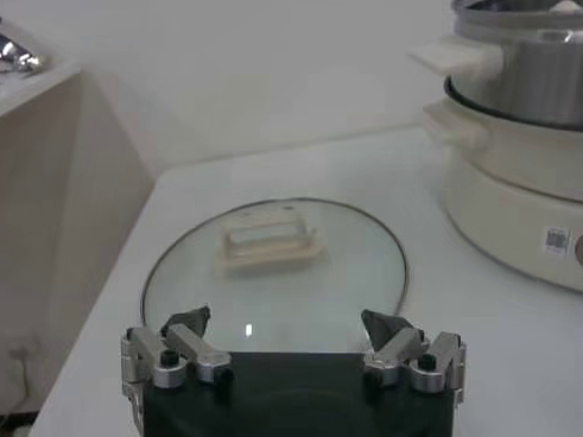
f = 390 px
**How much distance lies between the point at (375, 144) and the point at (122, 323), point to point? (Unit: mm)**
Approx. 462 millimeters

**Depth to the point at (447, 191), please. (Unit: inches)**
Approx. 17.6 inches

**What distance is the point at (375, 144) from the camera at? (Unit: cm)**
Approx. 64.6 centimeters

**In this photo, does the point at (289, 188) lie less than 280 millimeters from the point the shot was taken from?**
Nope

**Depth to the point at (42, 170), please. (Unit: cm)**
Approx. 69.3 centimeters

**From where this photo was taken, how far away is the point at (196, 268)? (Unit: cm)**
Approx. 44.2 centimeters

